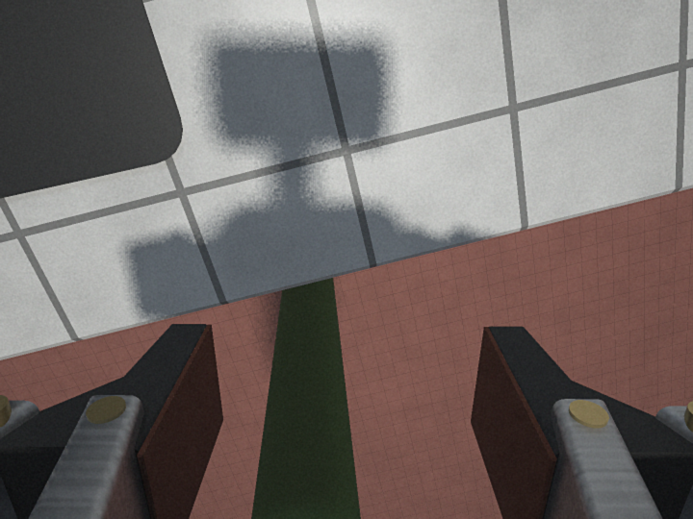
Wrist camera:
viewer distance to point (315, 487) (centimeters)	36.1
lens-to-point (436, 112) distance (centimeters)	14.4
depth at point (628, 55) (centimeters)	14.2
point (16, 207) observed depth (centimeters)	14.6
